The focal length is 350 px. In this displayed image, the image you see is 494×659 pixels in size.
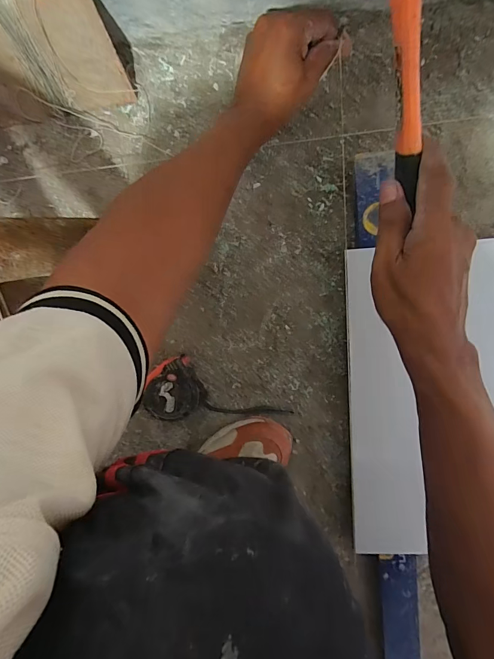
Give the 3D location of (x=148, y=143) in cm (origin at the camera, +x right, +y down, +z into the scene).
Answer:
(-12.3, -23.2, 44.1)

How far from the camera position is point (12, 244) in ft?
0.988

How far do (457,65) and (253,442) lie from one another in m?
0.508

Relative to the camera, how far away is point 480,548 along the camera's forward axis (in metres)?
0.241

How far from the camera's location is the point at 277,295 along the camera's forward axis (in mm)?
462

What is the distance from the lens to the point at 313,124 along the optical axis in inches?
16.94

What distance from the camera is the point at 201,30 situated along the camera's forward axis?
0.405 metres

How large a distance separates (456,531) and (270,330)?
285 mm

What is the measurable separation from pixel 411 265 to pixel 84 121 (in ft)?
1.420

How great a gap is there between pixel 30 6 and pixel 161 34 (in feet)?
0.436

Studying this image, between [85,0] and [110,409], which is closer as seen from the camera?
[110,409]

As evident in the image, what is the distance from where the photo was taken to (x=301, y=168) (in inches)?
17.38

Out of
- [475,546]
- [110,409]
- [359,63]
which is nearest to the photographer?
[110,409]

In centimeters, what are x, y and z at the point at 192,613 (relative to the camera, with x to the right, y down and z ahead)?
(-1.3, 7.0, 8.7)

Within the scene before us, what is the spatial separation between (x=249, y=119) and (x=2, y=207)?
350 millimetres

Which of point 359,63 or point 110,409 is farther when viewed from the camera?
point 359,63

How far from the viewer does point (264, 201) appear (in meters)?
0.450

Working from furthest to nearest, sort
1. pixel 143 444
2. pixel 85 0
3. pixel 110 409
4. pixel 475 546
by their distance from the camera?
pixel 143 444 → pixel 85 0 → pixel 475 546 → pixel 110 409

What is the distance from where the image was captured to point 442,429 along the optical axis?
0.879 ft

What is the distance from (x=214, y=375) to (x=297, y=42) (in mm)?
380

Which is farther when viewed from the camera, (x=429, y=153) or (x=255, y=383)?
(x=255, y=383)

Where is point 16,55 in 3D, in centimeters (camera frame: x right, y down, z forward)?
(-24.4, -29.0, 37.6)

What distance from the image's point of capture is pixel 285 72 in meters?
0.341
